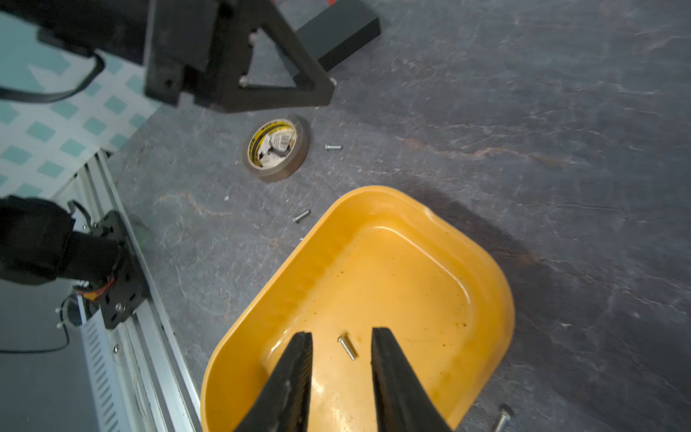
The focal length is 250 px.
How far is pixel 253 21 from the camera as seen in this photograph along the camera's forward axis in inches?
4.94

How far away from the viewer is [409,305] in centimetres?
24.3

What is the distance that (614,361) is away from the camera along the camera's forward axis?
0.192 m

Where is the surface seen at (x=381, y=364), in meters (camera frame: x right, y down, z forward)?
(0.011, 0.044, 0.079)

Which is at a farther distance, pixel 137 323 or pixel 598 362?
pixel 137 323

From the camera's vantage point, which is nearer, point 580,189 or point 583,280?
point 583,280

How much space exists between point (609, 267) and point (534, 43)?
0.844 feet

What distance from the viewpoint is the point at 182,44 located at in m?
0.099

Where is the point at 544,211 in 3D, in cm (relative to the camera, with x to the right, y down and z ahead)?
(19.2, -0.4, 23.9)

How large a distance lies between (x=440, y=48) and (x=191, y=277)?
0.459 metres

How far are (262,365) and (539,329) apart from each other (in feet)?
0.862

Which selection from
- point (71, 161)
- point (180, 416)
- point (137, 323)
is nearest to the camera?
point (180, 416)

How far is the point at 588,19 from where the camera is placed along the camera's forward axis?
0.293 metres

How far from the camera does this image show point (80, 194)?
500 mm

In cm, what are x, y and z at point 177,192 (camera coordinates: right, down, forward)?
(-28.4, -3.7, 41.2)

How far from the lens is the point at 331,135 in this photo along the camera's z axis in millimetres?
353

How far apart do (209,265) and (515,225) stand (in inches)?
14.58

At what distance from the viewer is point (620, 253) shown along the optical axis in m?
0.212

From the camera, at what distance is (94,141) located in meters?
0.526

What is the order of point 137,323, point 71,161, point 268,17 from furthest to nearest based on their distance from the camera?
point 71,161
point 137,323
point 268,17

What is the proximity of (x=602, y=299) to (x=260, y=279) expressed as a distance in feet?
1.089

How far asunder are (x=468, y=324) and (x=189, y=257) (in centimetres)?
36.0

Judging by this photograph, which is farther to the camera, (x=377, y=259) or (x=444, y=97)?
(x=444, y=97)
